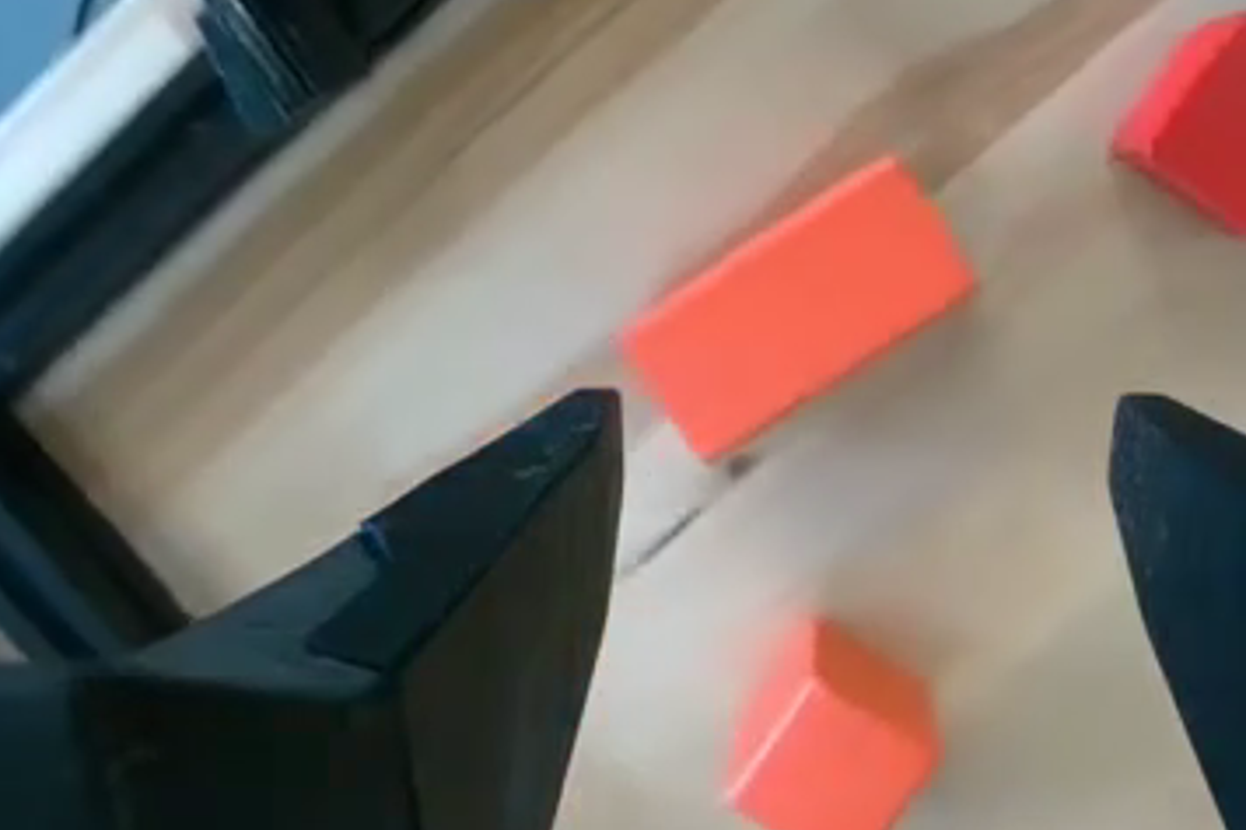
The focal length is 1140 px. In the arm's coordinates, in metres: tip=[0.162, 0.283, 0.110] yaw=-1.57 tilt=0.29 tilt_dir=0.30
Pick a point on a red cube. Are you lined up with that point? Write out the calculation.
Red cube: at (1244, 124)
Spot straight below the gripper: (890, 325)
Error right in the picture ≈ 0.061 m
Error up in the picture ≈ 0.035 m
Picture right, in the arm's axes = (cos(yaw), sin(yaw)) = (cos(-1.57), sin(-1.57)) = (0.001, -1.000)
Picture up, in the arm's axes = (-sin(yaw), cos(yaw)) = (1.000, 0.001)
Move = error right × picture right + error up × picture up = 0.061 × (0.001, -1.000) + 0.035 × (1.000, 0.001) = (0.035, -0.061) m
Target = tip + move = (0.162, 0.283) + (0.035, -0.061) = (0.197, 0.222) m
Distance to move = √(0.035² + (-0.061)²) = 0.070 m
Lined up (within 0.02 m)? 0.070 ≥ 0.02, so no
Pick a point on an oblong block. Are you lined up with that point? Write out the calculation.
Oblong block: at (792, 302)
Spot straight below the gripper: (890, 325)
Error right in the picture ≈ -0.017 m
Error up in the picture ≈ 0.004 m
Picture right, in the arm's axes = (cos(yaw), sin(yaw)) = (cos(-1.57), sin(-1.57)) = (0.001, -1.000)
Picture up, in the arm's axes = (-sin(yaw), cos(yaw)) = (1.000, 0.001)
Move = error right × picture right + error up × picture up = -0.017 × (0.001, -1.000) + 0.004 × (1.000, 0.001) = (0.004, 0.017) m
Target = tip + move = (0.162, 0.283) + (0.004, 0.017) = (0.166, 0.300) m
Distance to move = √(0.004² + 0.017²) = 0.017 m
Lined up (within 0.02 m)? 0.017 < 0.02, so yes
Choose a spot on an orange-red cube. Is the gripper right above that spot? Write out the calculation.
Orange-red cube: at (831, 730)
Spot straight below the gripper: (890, 325)
Error right in the picture ≈ -0.010 m
Error up in the picture ≈ -0.076 m
Picture right, in the arm's axes = (cos(yaw), sin(yaw)) = (cos(-1.57), sin(-1.57)) = (0.001, -1.000)
Picture up, in the arm's axes = (-sin(yaw), cos(yaw)) = (1.000, 0.001)
Move = error right × picture right + error up × picture up = -0.010 × (0.001, -1.000) + (-0.076) × (1.000, 0.001) = (-0.076, 0.010) m
Target = tip + move = (0.162, 0.283) + (-0.076, 0.010) = (0.086, 0.293) m
Distance to move = √((-0.076)² + 0.010²) = 0.077 m
Lined up (within 0.02 m)? 0.077 ≥ 0.02, so no
